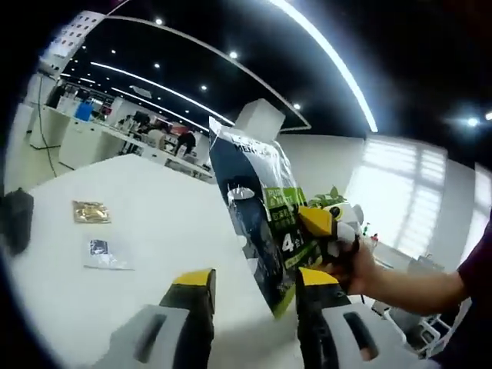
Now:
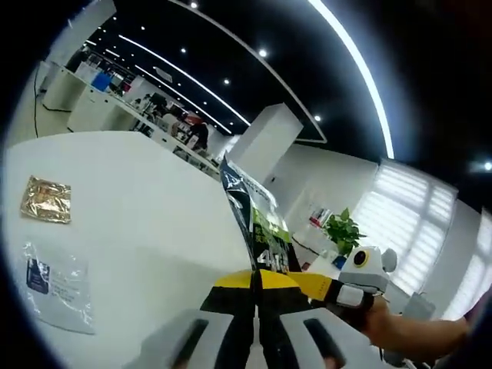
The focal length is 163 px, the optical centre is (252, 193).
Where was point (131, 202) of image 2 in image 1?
[150, 206]
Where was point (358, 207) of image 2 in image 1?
[350, 183]
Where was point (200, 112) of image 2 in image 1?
[184, 121]
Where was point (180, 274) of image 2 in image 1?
[189, 239]
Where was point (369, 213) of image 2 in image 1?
[362, 188]
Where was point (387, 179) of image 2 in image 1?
[374, 152]
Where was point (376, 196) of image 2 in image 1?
[366, 170]
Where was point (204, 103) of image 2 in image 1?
[187, 111]
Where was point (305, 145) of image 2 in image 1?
[290, 134]
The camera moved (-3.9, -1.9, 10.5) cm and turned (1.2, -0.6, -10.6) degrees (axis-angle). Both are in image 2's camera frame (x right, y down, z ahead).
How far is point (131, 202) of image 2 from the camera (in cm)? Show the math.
In image 1: (150, 206)
Lens distortion: too large to triangulate
Depth ≈ 17.0 cm
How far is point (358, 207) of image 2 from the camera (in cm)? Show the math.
In image 1: (350, 183)
Lens distortion: too large to triangulate
Depth ≈ 220.0 cm
